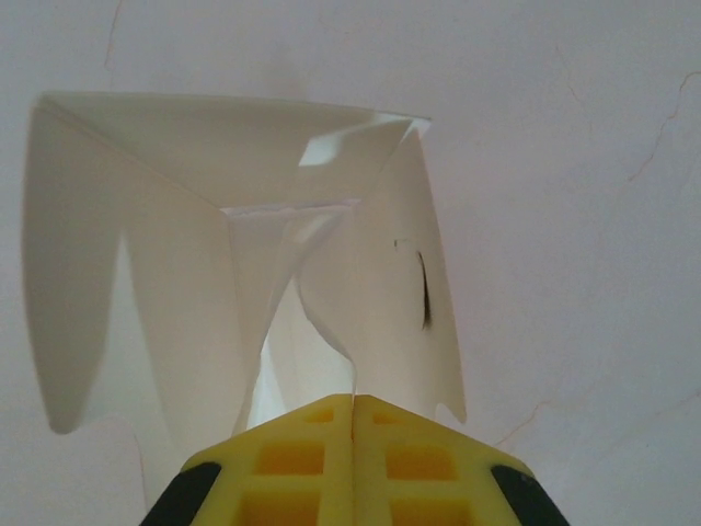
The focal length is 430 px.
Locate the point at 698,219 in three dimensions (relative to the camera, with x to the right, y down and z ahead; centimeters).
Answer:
(18.5, -2.3, 22.5)

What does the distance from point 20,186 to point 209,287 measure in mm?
83

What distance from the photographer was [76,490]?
16.7 cm

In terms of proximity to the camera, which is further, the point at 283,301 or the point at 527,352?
the point at 527,352

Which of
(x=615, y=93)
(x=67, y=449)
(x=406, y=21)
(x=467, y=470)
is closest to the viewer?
(x=467, y=470)

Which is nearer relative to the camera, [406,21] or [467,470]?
[467,470]

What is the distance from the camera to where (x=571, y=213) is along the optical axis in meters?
0.210

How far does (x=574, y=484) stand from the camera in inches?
8.24

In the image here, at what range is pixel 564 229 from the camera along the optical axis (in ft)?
0.688

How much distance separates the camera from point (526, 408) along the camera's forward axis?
20.5cm

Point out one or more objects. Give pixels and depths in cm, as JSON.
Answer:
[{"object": "coffee filter", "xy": [329, 274], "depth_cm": 18.7}]

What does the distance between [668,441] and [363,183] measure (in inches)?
8.11

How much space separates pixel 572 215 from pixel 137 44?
0.210 meters

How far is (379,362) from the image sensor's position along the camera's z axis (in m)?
0.188

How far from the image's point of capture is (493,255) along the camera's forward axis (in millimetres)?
202

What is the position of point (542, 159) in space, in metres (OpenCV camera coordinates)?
(0.094, -0.050, 0.208)

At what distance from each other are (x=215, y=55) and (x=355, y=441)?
169mm

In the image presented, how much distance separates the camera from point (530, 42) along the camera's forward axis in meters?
0.207
